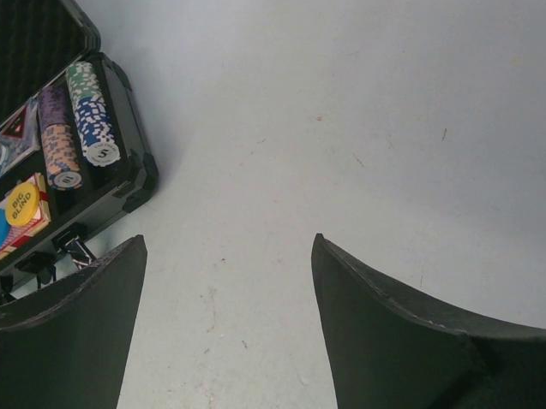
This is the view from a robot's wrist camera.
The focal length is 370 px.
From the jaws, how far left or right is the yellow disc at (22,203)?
Close to 22.7 centimetres to the left.
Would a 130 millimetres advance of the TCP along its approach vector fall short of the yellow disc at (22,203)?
yes
